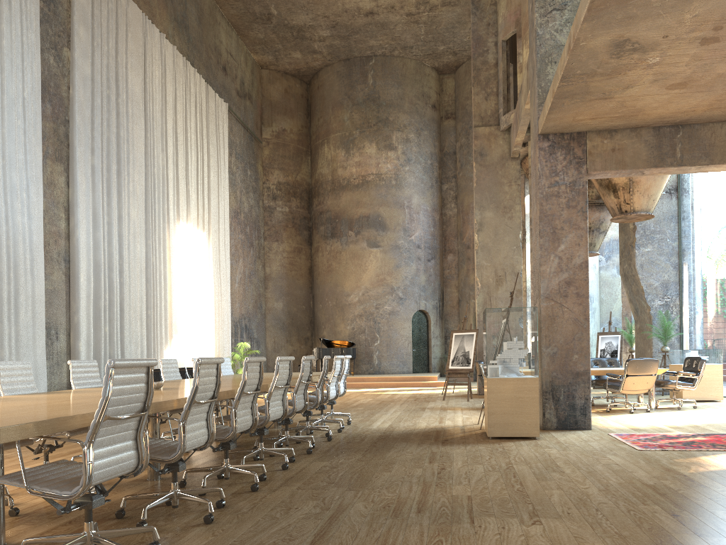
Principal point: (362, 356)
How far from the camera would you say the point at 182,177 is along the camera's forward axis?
51.4ft

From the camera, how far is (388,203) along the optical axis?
22.0 m

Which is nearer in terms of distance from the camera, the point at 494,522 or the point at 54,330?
the point at 494,522

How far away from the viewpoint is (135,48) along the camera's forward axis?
44.0 ft

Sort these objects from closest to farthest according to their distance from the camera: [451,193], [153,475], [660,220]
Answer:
[153,475] < [660,220] < [451,193]

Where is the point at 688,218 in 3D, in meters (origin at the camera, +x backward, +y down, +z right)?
(-26.51, -5.86, 13.83)

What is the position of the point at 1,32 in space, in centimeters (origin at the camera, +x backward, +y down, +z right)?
(-939, -488, -546)

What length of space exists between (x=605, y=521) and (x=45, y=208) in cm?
1032

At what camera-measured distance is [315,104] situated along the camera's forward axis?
76.6 feet

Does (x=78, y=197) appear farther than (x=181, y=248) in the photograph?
No

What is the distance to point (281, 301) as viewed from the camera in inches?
907

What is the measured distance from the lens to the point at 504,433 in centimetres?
731

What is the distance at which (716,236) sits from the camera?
1192 inches

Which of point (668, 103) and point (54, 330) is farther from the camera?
point (54, 330)

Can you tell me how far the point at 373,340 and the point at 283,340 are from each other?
3.51m

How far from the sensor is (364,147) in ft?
72.2

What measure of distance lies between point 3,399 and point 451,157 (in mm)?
21524

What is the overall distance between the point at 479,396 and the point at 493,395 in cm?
753

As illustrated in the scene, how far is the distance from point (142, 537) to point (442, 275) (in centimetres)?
2067

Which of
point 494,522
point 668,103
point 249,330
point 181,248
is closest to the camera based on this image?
point 494,522

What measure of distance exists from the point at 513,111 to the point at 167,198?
8344 millimetres

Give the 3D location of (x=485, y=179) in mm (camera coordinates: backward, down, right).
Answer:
(-15051, -4270, 2954)

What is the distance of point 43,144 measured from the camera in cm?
1059
